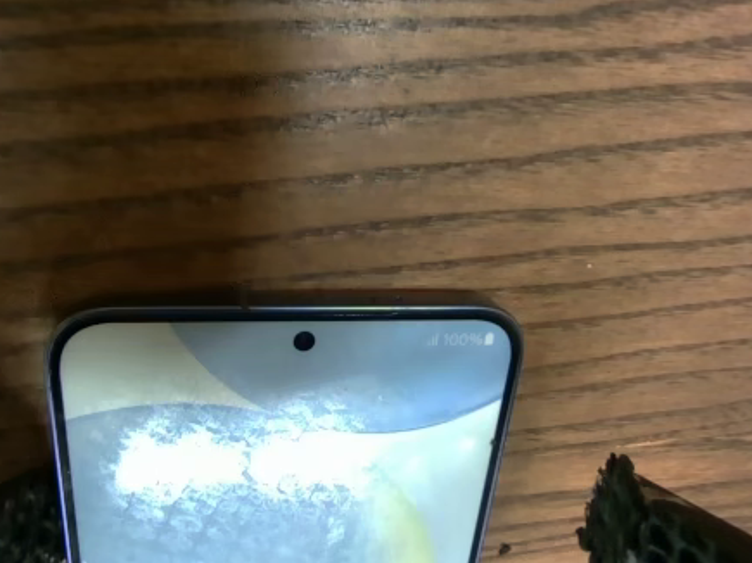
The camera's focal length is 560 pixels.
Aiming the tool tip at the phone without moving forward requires 0.8cm left and 1.3cm up.
